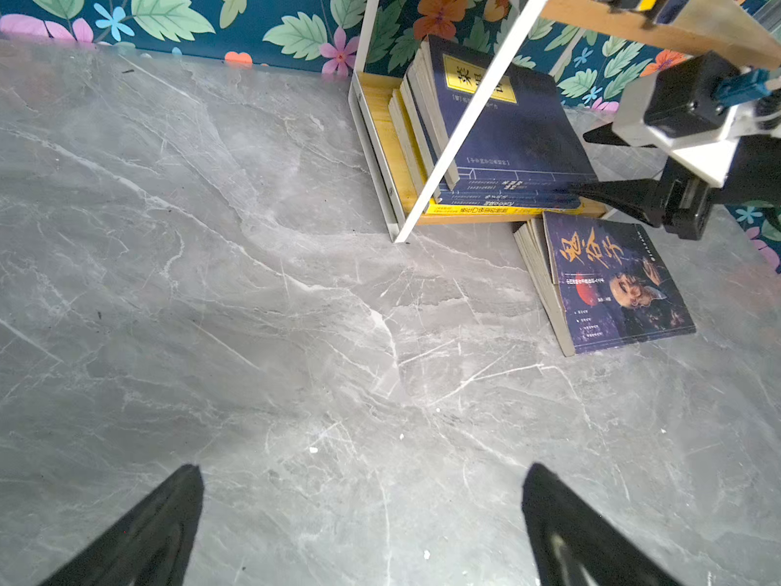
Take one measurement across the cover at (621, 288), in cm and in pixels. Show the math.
Real size ≈ 15.0 cm
Edges: (609, 221), (631, 342)
Size in pixels = √((631 - 609)² + (342 - 221)²) = 123 px
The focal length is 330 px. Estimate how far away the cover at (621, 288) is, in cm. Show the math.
Depth = focal length × real size / size in pixels = 330 × 15.0 / 123 = 40.2 cm
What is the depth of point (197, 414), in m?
0.227
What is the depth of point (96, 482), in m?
0.197
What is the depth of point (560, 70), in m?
0.555
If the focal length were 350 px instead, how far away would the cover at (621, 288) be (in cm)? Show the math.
Depth = focal length × real size / size in pixels = 350 × 15.0 / 123 = 42.7 cm
